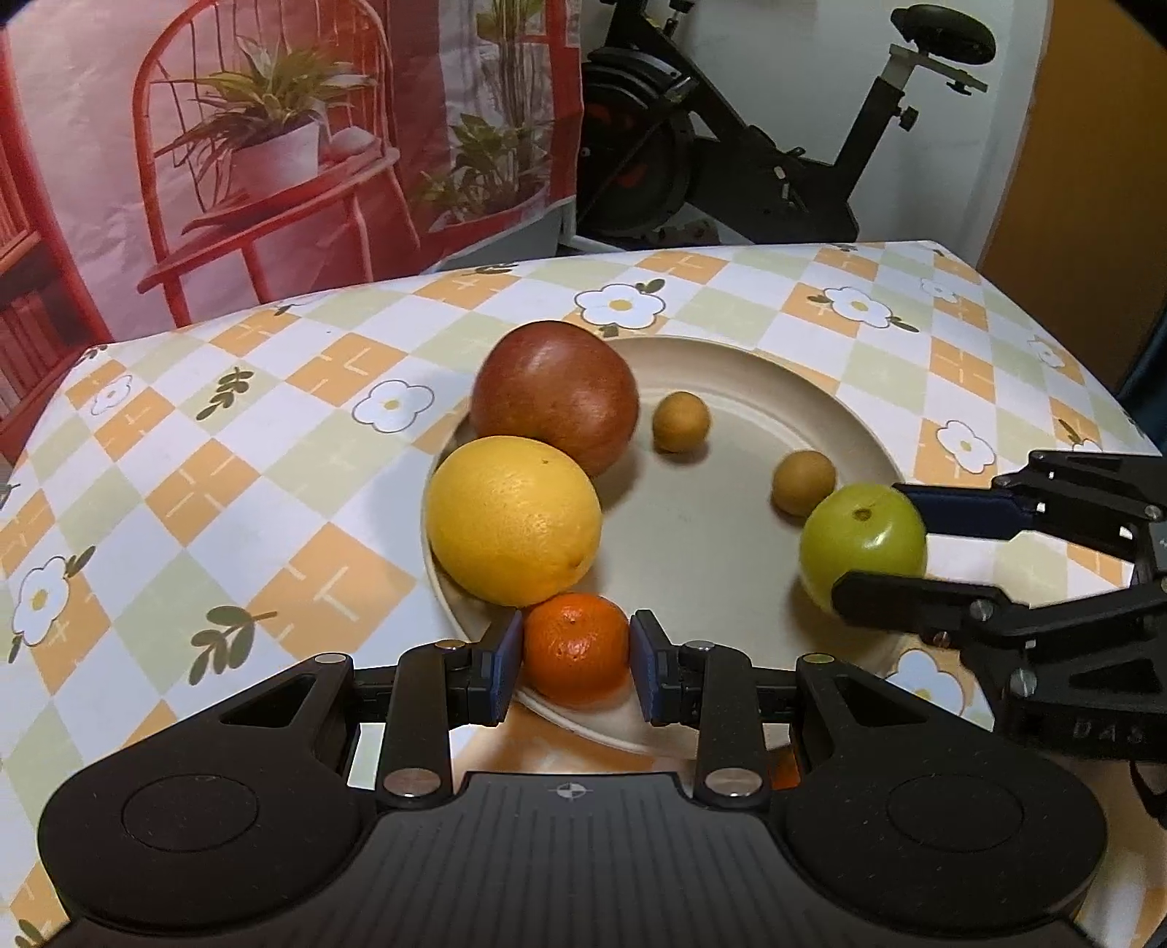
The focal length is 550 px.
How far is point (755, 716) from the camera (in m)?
0.078
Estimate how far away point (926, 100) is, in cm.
80.5
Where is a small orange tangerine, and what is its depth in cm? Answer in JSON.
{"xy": [577, 650], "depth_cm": 15.5}
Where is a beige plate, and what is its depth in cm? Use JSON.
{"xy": [839, 409], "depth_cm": 23.1}
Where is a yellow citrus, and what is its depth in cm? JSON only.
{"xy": [515, 522], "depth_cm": 16.1}
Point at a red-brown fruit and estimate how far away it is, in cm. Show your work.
Position in the image: (555, 398)
Opposite edges: (481, 366), (638, 420)
Span in pixels = √((638 - 481)² + (420 - 366)²) = 166 px
Real span ≈ 6.3 cm
Distance = focal length × real span / span in pixels = 550 × 6.3 / 166 = 20.9 cm
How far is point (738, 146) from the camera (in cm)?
94.4
